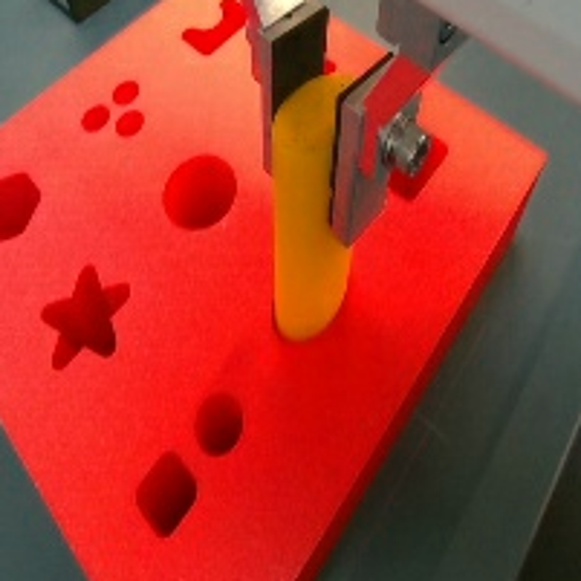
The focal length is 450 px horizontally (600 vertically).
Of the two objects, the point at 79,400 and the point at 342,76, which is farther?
the point at 79,400

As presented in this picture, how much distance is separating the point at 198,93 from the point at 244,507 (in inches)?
6.55

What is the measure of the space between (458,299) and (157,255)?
128 mm

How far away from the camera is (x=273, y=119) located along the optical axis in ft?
0.45

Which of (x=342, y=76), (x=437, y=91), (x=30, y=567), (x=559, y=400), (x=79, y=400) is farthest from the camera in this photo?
(x=437, y=91)

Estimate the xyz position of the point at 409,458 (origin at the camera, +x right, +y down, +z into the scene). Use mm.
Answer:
(54, 57, 206)

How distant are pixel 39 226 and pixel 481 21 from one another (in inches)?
8.10

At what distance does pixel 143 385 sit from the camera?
0.569ft

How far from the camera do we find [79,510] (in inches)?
6.12

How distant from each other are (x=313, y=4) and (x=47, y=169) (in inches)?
6.28

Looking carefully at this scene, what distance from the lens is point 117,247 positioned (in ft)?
0.66

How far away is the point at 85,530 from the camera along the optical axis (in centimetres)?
15.3

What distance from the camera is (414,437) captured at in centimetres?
21.0

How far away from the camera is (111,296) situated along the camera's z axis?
19.6 cm

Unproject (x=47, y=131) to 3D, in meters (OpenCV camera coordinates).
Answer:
(-0.129, -0.063, 0.237)

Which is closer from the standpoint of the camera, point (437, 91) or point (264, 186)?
point (264, 186)

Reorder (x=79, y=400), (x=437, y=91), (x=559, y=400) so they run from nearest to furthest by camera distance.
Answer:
(x=79, y=400) → (x=559, y=400) → (x=437, y=91)

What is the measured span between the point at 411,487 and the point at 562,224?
15.0cm

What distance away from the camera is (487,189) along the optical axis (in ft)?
0.68

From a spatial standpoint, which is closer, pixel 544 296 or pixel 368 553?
pixel 368 553

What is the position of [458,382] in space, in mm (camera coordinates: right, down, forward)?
(82, 34, 221)

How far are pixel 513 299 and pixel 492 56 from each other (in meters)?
0.16

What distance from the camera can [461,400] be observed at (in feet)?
0.71
